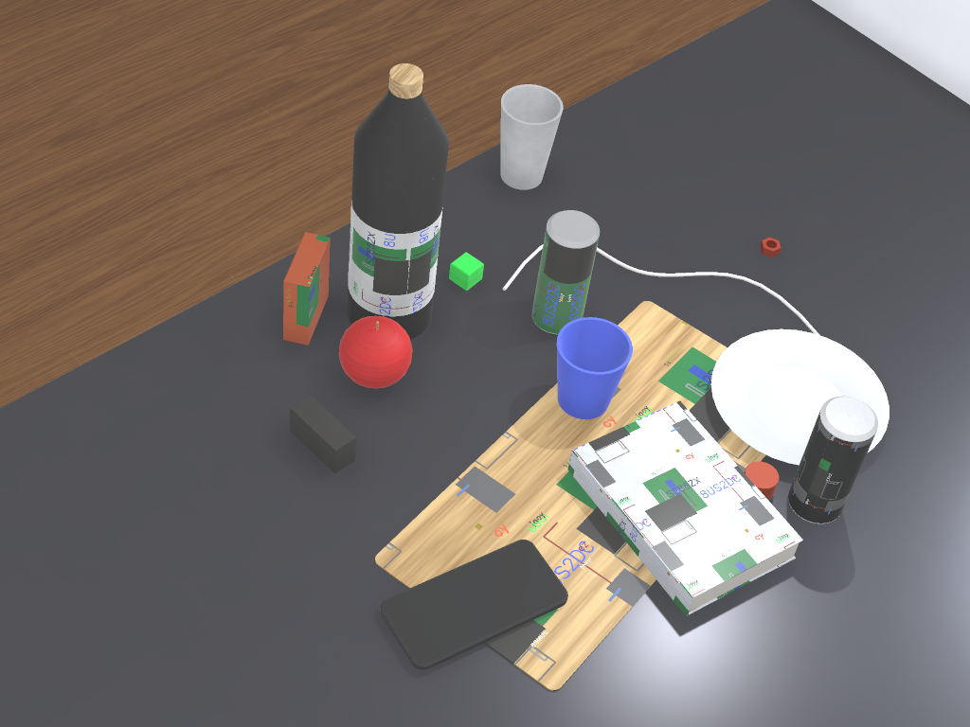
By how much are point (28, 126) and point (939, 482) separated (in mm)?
1710

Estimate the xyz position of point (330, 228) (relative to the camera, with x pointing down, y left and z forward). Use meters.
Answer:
(-0.216, 0.248, 2.619)

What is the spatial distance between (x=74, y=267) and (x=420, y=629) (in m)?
1.28

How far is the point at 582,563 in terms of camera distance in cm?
150.3

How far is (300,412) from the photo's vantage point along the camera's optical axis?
5.076 feet

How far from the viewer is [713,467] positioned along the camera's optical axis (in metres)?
1.55

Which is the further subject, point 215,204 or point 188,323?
point 215,204

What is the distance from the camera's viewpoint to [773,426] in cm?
162.9

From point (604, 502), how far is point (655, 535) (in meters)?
0.06

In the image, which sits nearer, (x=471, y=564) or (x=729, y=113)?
(x=471, y=564)

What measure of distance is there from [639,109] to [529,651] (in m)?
0.77

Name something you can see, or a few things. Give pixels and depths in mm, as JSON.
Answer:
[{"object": "plate", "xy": [789, 388], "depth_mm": 1665}, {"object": "book", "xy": [684, 506], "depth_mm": 1519}]

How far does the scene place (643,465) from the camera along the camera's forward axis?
1547mm

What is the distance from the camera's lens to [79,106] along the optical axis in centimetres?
275.6

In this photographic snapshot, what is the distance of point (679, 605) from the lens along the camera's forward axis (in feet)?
4.85

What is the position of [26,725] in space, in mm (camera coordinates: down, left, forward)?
(298, 377, 1347)

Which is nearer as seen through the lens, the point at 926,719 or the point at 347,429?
the point at 926,719

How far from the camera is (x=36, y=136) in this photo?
106.20 inches
